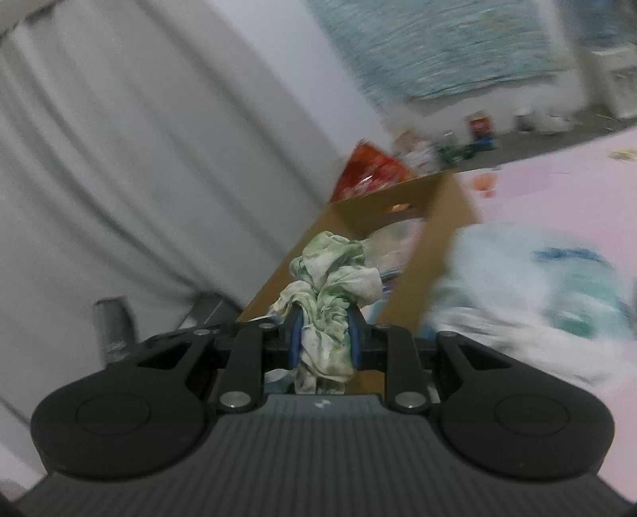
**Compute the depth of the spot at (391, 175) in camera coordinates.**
Approximately 152.8 cm.

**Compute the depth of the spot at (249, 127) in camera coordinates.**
Approximately 149.7 cm.

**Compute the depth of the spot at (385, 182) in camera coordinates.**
Approximately 153.8 cm.

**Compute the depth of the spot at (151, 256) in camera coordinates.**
Approximately 122.2 cm.

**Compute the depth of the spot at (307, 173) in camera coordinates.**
Approximately 169.2 cm.

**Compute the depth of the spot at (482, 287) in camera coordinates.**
Approximately 21.2 cm.

